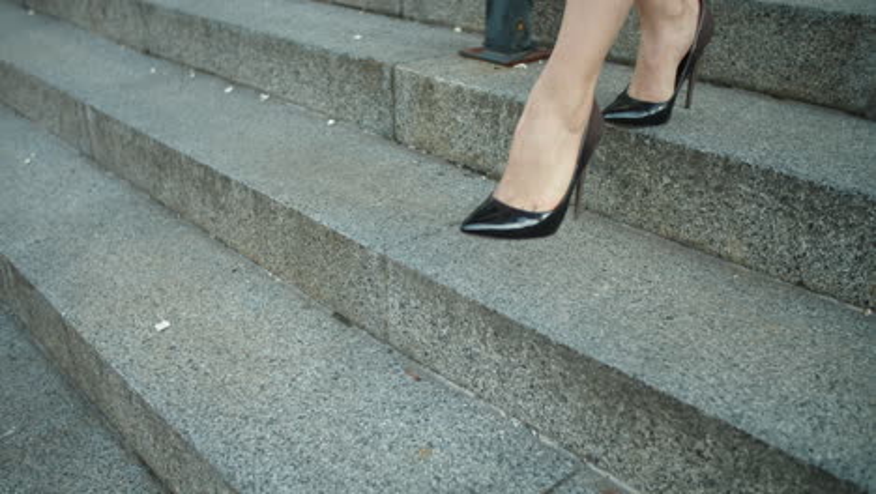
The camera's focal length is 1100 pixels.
Judging by eye, the black high heel shoe @ (x=536, y=221) is 1.29 metres from the camera.
For the black high heel shoe @ (x=536, y=221), the width is 0.09 metres.
